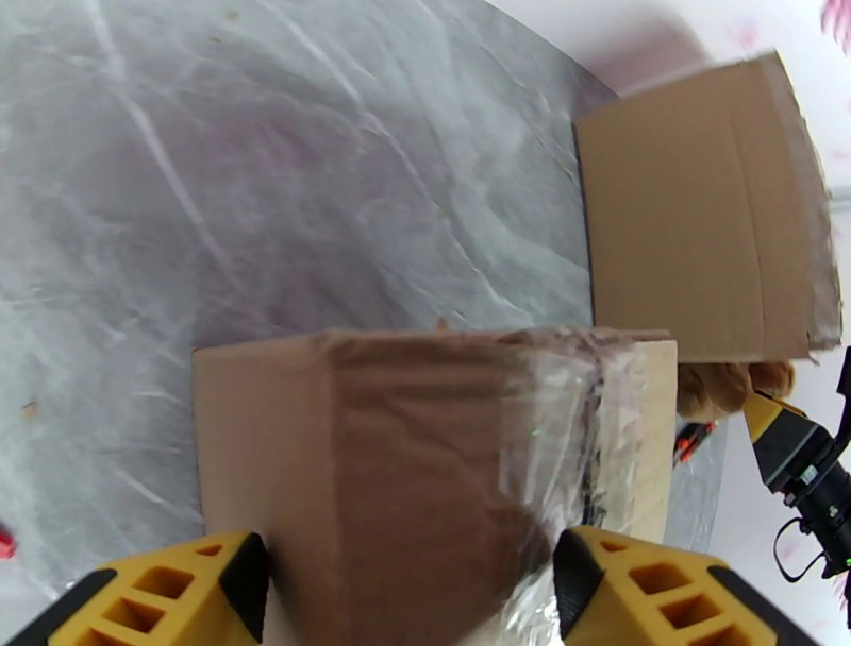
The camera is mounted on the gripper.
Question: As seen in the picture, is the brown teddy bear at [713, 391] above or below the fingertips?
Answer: In the picture, the brown teddy bear at [713, 391] is above the fingertips.

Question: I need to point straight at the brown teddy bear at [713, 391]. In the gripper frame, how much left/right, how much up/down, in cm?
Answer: Move 30.2 cm right and 14.1 cm down.

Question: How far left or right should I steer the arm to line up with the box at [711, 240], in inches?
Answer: Looks like 8.5 in right.

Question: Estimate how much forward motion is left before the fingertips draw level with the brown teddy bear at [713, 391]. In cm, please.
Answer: About 24.6 cm, forward only.

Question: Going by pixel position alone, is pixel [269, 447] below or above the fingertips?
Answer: Pixel [269, 447] appears above the fingertips in the image.

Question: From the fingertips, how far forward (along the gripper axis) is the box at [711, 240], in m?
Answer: About 0.211 m along the axis.

